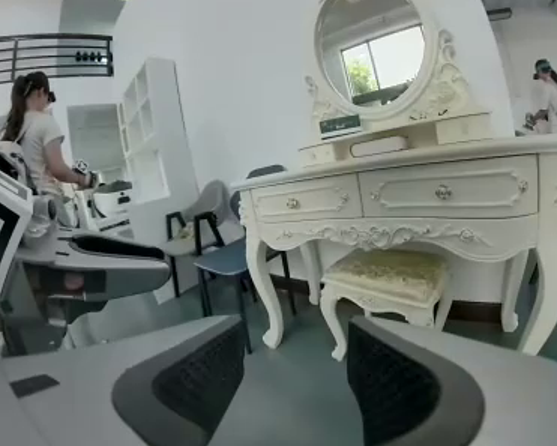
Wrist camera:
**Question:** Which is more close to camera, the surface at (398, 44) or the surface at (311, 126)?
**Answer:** The surface at (398, 44)

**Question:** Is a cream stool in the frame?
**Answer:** Yes

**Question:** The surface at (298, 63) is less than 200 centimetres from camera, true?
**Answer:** Yes

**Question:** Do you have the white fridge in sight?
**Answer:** No

